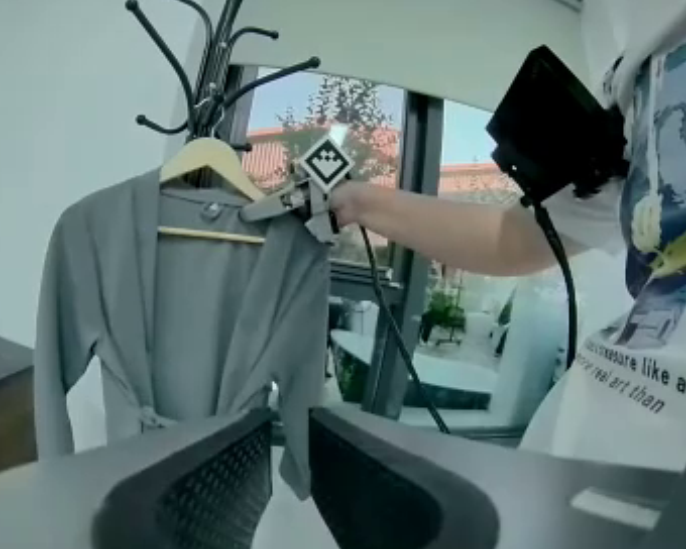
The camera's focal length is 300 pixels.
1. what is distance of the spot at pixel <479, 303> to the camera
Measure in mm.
Looking through the camera, the spot at pixel <479, 303> is about 1287 mm away.
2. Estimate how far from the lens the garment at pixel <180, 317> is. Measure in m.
The garment at pixel <180, 317> lies at roughly 0.436 m from the camera.
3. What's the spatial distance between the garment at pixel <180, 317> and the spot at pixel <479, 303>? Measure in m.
The distance separating the garment at pixel <180, 317> and the spot at pixel <479, 303> is roughly 1.197 m.
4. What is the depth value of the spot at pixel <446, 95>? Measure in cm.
The estimated depth of the spot at pixel <446, 95> from the camera is 94.4 cm.
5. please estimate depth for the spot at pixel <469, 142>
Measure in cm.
The estimated depth of the spot at pixel <469, 142> from the camera is 106.7 cm.
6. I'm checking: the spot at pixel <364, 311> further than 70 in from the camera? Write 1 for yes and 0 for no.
0
